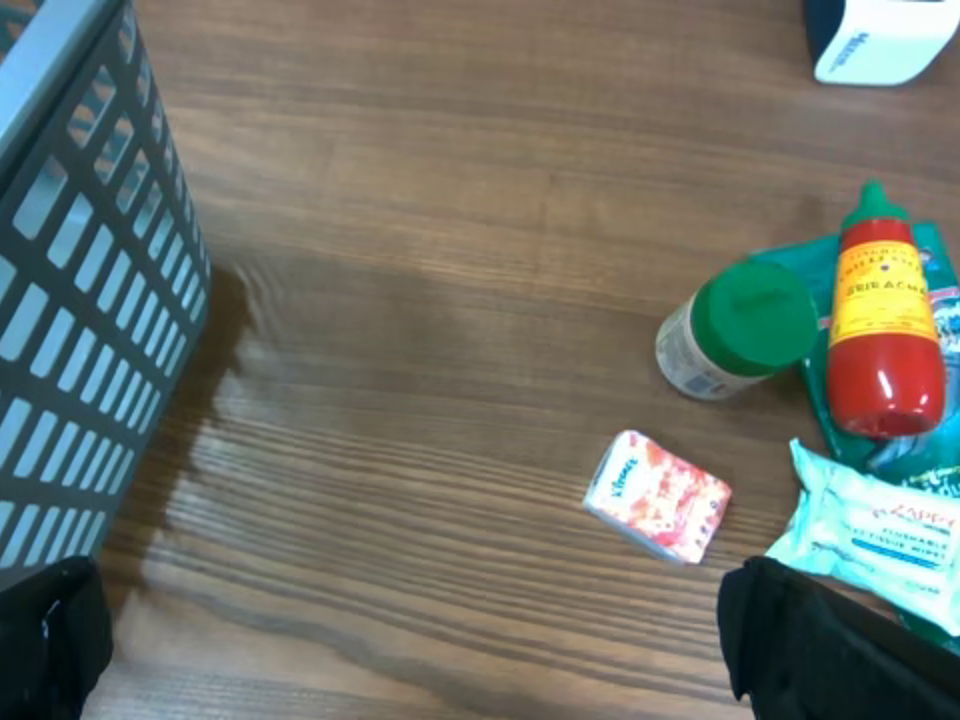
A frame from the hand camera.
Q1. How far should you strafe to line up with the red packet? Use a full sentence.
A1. Relative to the jaws, the side-to-side position of the red packet is 141 mm to the right.

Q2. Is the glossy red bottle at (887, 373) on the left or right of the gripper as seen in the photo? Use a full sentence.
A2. With the gripper as reference, the glossy red bottle sits to the right.

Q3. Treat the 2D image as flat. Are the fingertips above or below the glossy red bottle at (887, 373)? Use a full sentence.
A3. In the 2D image, the fingertips are below the glossy red bottle at (887, 373).

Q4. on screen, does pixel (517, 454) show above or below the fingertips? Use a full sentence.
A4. Pixel (517, 454) appears above the fingertips in the photo.

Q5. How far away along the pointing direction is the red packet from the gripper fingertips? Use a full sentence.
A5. The remaining forward travel before the fingers are even with the red packet is 248 mm.

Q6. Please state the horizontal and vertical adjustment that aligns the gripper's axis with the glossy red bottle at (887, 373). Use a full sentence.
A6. In the gripper frame, pointing the fingers straight at the glossy red bottle at (887, 373) calls for a shift of 279 mm to the right and 105 mm down.

